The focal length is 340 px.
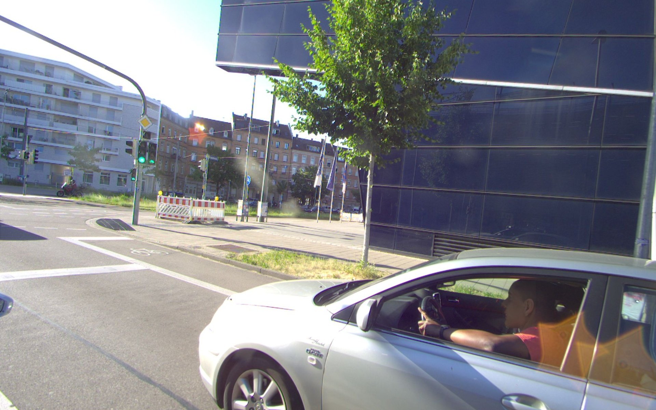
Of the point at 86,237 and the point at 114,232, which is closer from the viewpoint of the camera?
the point at 86,237

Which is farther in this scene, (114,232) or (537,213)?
(114,232)

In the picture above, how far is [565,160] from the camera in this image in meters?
9.35

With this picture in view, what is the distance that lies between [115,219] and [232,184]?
59.0m

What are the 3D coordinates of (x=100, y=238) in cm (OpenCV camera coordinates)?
(-625, 66, 923)

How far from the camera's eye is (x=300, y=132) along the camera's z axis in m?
7.12

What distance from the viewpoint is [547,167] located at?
9.53m

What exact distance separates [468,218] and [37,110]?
7637 centimetres

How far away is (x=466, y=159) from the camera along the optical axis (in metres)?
10.7

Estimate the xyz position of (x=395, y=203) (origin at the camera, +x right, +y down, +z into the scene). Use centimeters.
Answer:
(231, -38, 1187)

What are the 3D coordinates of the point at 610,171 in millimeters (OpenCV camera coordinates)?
(7351, -1072, 8829)

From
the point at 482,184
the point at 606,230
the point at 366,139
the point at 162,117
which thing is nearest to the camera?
the point at 366,139

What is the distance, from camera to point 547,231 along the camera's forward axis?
9.49 m

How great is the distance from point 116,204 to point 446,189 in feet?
81.9

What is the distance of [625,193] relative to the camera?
8.65 meters

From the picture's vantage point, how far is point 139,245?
9.08m

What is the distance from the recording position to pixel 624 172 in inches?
341

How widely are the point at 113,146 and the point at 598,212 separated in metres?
74.9

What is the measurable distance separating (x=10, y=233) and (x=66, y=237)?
3.74ft

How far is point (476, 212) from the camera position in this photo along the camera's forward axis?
1044cm

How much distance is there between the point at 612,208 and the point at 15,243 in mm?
14268

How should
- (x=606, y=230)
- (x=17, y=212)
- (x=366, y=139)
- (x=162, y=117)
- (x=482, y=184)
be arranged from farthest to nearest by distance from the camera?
1. (x=162, y=117)
2. (x=17, y=212)
3. (x=482, y=184)
4. (x=606, y=230)
5. (x=366, y=139)
